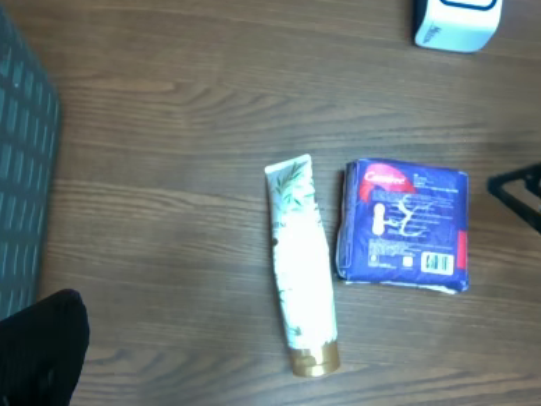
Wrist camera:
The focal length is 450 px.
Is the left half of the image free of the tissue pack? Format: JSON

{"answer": "yes"}

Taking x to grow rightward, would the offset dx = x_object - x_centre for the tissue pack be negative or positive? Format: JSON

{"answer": "positive"}

